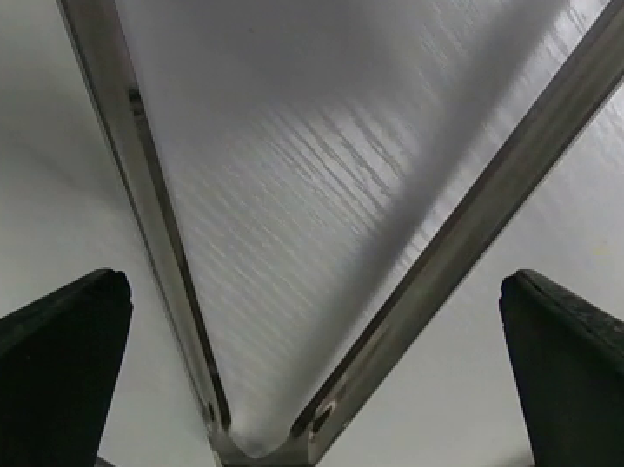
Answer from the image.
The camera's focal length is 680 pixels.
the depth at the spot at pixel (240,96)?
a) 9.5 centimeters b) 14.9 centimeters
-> b
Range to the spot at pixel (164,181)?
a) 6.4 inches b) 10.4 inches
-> a
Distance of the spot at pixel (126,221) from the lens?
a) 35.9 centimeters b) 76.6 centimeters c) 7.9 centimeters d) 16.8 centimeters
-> d
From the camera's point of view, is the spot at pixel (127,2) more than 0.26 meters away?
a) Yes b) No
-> b
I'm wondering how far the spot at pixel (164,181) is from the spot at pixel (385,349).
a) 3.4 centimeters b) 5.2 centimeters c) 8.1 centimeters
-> c
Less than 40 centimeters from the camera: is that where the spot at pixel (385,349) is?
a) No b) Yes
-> b
